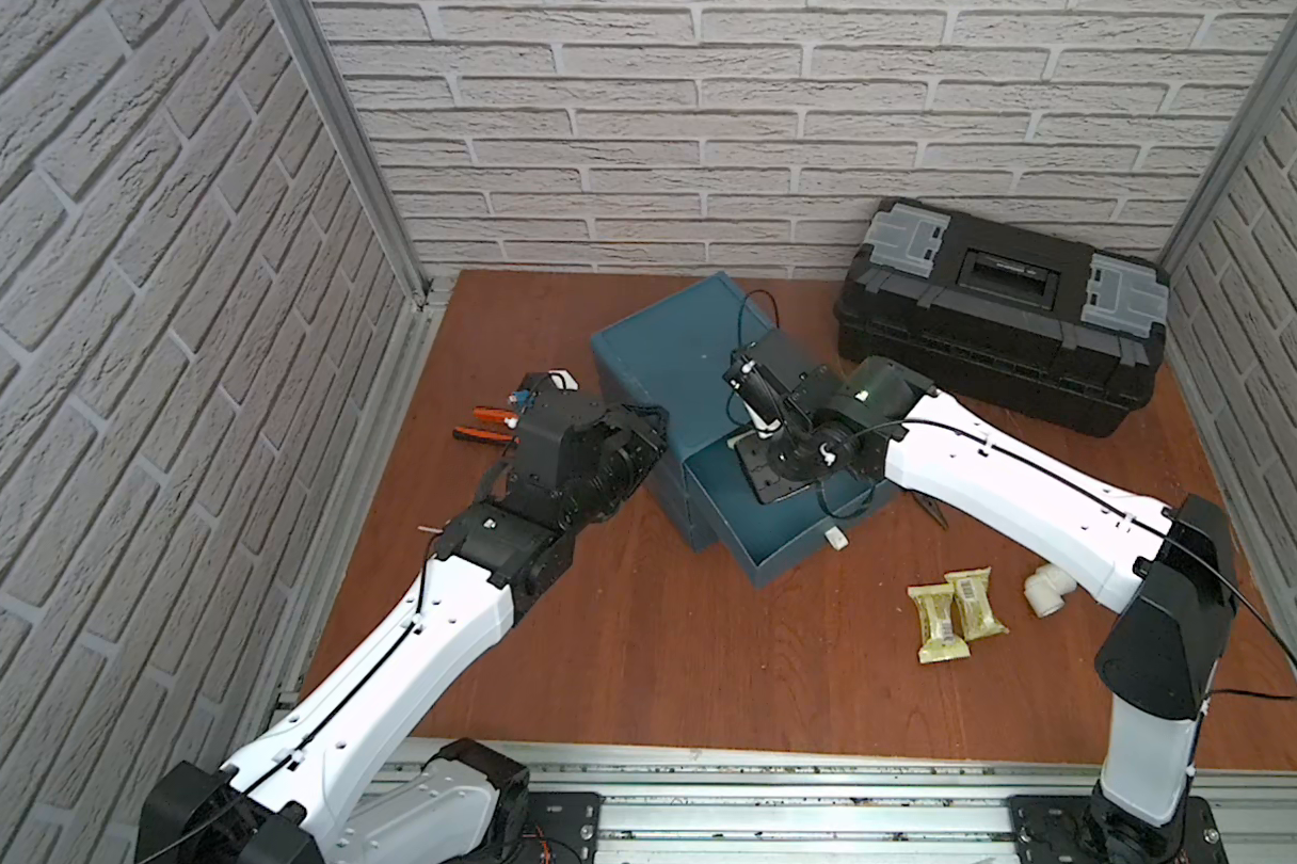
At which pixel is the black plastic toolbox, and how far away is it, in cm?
(1013, 316), 97.0 cm
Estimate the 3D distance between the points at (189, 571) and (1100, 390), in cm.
103.0
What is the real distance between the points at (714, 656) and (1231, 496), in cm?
74.0
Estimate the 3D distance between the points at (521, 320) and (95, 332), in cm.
58.7
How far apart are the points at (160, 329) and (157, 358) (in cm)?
2.8
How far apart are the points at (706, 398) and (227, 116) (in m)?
0.58
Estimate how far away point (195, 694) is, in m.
0.78
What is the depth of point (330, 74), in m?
0.97
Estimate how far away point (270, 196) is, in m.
0.89
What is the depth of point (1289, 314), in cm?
96.3
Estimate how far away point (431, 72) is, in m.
0.99
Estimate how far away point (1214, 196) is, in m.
1.09
